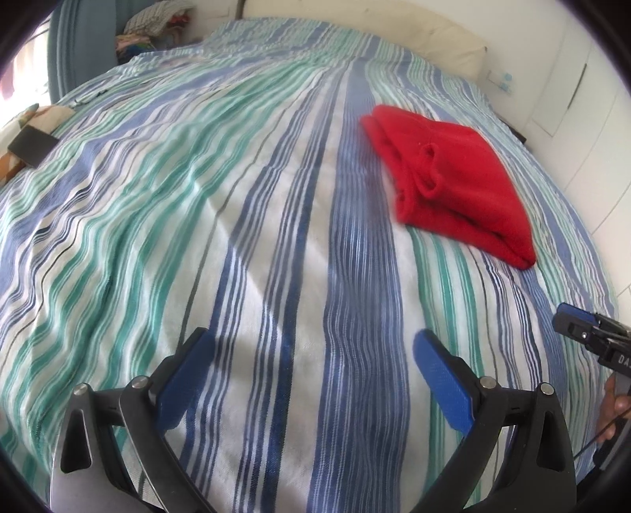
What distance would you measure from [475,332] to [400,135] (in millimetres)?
221

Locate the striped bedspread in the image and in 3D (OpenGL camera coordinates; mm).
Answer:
[236, 197], at (-53, 45, -160)

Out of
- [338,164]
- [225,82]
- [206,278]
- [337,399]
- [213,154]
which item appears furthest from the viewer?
[225,82]

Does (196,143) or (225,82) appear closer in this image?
(196,143)

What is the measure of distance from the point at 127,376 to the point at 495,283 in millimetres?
261

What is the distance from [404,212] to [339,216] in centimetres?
5.8

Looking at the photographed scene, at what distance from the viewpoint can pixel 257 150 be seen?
0.654ft

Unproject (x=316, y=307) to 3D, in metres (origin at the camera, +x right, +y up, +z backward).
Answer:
(0.002, -0.024, -0.126)

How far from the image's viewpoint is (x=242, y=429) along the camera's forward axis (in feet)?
0.276

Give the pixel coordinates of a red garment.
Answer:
(453, 185)

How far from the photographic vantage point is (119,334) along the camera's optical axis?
9.5cm

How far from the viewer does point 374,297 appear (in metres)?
0.137

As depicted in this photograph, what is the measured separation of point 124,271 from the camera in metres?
0.113

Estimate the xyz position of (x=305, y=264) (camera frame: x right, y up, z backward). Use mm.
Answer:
(-4, -2, -140)

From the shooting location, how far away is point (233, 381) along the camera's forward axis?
0.096 meters

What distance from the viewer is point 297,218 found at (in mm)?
159

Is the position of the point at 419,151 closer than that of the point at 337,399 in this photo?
No

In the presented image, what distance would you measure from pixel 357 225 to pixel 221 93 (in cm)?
30.1

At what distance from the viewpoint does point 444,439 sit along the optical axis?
0.299 feet
